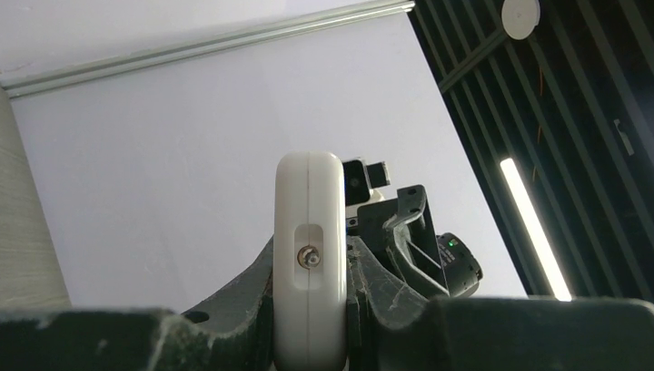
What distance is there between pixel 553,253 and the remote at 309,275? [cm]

My estimate is 271.7 centimetres.

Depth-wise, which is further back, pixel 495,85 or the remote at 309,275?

Pixel 495,85, I'd say.

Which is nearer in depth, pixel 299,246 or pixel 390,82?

Pixel 299,246 sits closer.

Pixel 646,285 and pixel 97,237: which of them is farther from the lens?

Pixel 646,285 is further.

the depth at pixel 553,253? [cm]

It's about 238.5 centimetres away.

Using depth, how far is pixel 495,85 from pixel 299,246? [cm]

Roughly 276.0 centimetres in a straight line.

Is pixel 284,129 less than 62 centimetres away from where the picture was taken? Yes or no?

No

